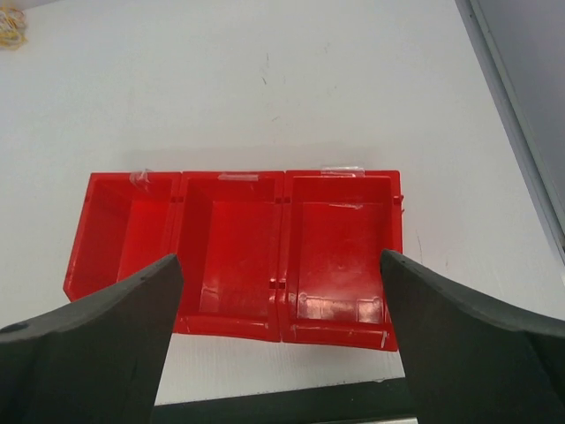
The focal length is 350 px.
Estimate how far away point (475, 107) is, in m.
0.44
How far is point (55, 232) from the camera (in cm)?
49.1
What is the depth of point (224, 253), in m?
0.43
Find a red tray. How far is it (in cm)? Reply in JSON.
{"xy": [279, 249], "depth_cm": 35.1}
